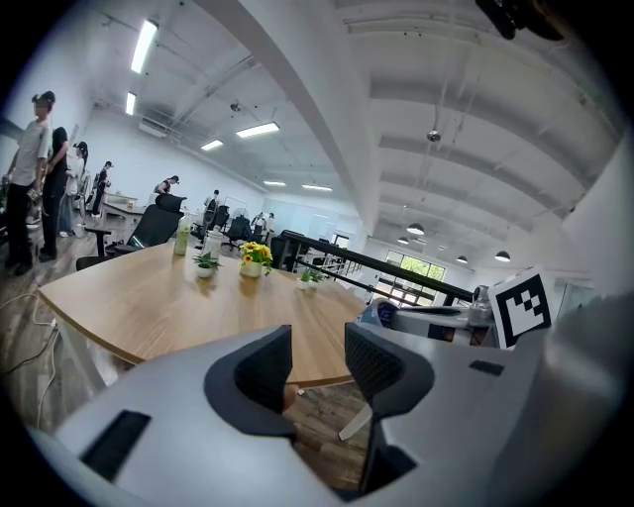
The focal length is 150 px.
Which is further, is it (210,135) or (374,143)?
(210,135)

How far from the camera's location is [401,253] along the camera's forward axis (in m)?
5.39

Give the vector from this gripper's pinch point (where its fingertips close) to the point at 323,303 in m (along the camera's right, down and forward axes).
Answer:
(0.021, 0.177, 0.559)

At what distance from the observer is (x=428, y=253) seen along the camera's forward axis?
5070mm

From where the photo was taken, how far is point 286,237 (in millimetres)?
1489

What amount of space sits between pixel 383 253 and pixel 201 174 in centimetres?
716.1

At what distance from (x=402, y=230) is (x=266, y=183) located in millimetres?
5817

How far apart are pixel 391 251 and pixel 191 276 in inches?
237.13

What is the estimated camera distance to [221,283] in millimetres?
514

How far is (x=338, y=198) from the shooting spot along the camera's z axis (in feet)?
17.83

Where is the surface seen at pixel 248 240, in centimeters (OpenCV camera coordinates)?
(-196.4, -38.3, 403.5)

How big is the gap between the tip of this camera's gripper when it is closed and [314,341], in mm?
333

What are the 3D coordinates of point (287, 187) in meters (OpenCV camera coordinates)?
(-1.194, -2.689, 5.743)

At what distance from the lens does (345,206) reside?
17.259ft

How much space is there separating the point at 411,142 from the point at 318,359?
3.94 metres

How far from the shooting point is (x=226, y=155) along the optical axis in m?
4.39

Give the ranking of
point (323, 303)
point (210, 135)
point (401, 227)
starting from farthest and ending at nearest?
point (401, 227)
point (210, 135)
point (323, 303)

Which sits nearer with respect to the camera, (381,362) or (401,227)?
(381,362)

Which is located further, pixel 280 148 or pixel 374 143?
pixel 280 148

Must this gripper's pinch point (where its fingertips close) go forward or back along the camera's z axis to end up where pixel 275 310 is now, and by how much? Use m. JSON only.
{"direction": "forward", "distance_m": 0.372}

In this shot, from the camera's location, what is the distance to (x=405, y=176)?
3618 millimetres

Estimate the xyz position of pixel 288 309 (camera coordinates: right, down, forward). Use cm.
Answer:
(-10.2, 20.2, 51.6)

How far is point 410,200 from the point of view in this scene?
4342 mm

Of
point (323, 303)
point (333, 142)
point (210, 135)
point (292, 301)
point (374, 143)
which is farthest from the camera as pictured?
point (210, 135)

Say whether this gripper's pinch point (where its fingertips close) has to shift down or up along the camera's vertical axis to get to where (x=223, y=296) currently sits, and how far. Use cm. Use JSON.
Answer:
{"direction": "down", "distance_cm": 8.9}

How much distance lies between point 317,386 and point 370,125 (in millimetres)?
3489

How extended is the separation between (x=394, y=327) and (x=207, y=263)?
620 millimetres
